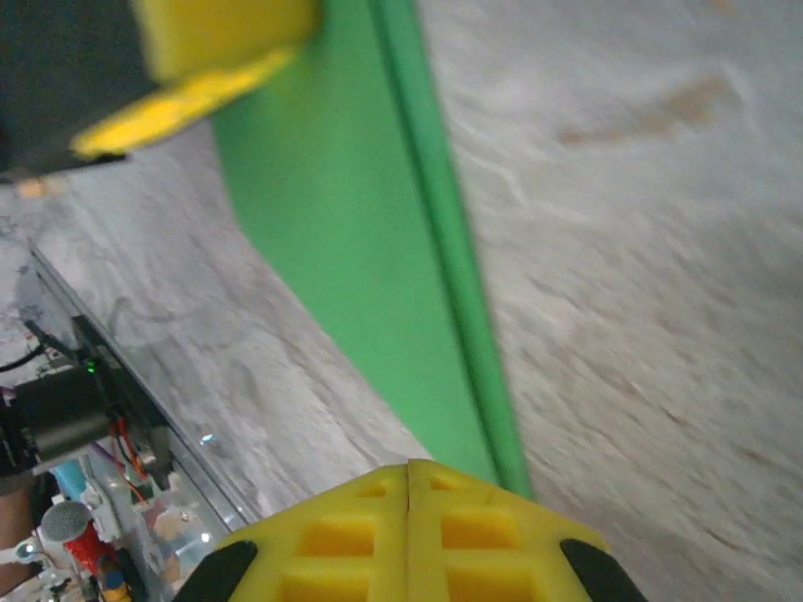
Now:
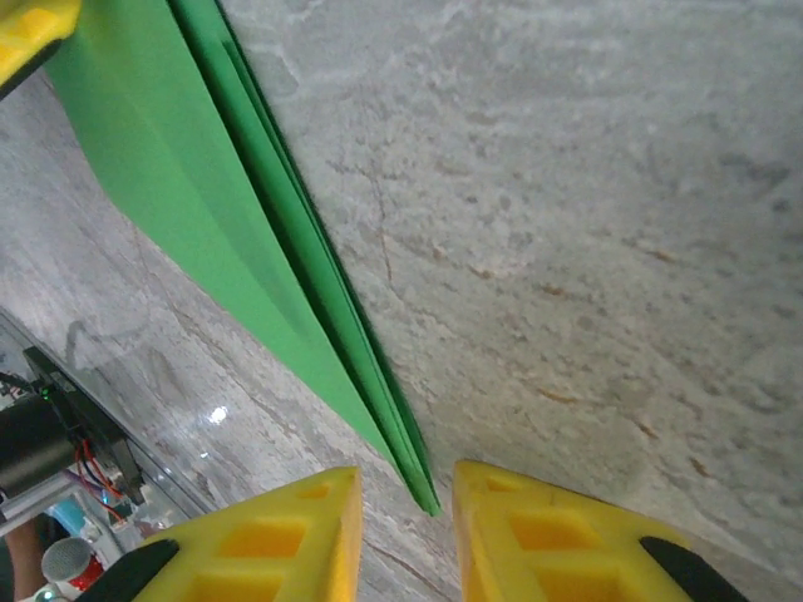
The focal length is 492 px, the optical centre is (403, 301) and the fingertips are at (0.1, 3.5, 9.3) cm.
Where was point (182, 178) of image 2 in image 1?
[343, 237]
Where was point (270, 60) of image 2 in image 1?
[492, 176]
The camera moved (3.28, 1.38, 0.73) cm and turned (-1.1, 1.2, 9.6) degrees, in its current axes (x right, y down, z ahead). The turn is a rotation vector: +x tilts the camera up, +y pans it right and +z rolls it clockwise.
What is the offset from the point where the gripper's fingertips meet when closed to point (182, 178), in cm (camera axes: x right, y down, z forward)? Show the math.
Same point in image 1: (343, 237)
Lens distortion: small
Without the rotation = (343, 237) rotated by (1.1, -1.2, -9.6) degrees = (322, 239)
Disparity in x = 322 - 182 = 140 px
Pixels from centre = 322 - 403 = -81 px
Depth = (focal length * move right - pixels from centre * move ahead) / disparity = (492 * 3.28 - (-81) * 0.73) / 140 = (1613.76 - (-59.13)) / 140 = 1672.89 / 140 = 11.9 cm
Right of the camera = (x - centre x) * depth / focal length = (182 - 403) * 11.9 / 492 = -5.3 cm
Down from the camera = (y - centre y) * depth / focal length = (178 - 301) * 11.9 / 492 = -3.0 cm
From the fingertips = (right, down, depth) - fingertips = (-5.3, -3.0, 11.9) - (0.1, 3.5, 9.3) = (-5.4, -6.5, 2.6) cm
Between the fingers? no
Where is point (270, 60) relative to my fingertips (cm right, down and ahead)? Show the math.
Same point in image 1: (492, 176)
Lens distortion: small
Without the rotation = (492, 176) rotated by (1.1, -1.2, -9.6) degrees = (459, 154)
Disparity in x = 459 - 270 = 189 px
Pixels from centre = 459 - 403 = 56 px
Depth = (focal length * move right - pixels from centre * move ahead) / disparity = (492 * 3.28 - 56 * 0.73) / 189 = (1613.76 - 40.88) / 189 = 1572.88 / 189 = 8.3 cm
Right of the camera = (x - centre x) * depth / focal length = (270 - 403) * 8.3 / 492 = -2.2 cm
Down from the camera = (y - centre y) * depth / focal length = (60 - 301) * 8.3 / 492 = -4.1 cm
From the fingertips = (right, down, depth) - fingertips = (-2.2, -4.1, 8.3) - (0.1, 3.5, 9.3) = (-2.3, -7.6, -1.0) cm
Between the fingers? no
